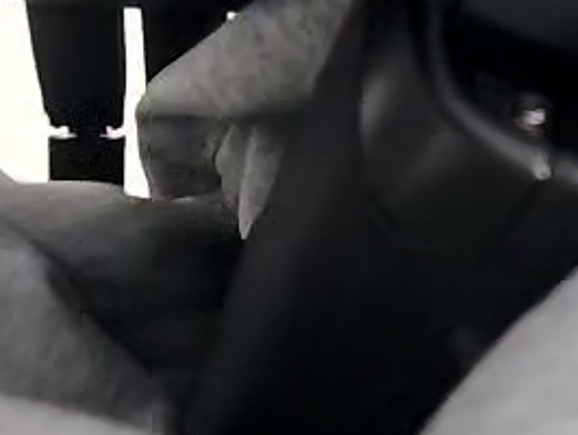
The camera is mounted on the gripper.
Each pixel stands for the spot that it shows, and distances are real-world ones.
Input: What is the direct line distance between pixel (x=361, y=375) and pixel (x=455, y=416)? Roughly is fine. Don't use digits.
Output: twelve millimetres
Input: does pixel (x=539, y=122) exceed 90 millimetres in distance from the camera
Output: no
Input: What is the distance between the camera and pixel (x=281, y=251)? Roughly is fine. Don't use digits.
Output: seventy millimetres
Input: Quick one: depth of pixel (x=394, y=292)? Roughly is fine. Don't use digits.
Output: sixty-five millimetres
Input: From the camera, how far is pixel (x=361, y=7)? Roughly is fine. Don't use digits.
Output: sixty-one millimetres
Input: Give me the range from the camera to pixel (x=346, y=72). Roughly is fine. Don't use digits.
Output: sixty-two millimetres
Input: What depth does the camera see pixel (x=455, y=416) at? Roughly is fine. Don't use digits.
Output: sixty-one millimetres
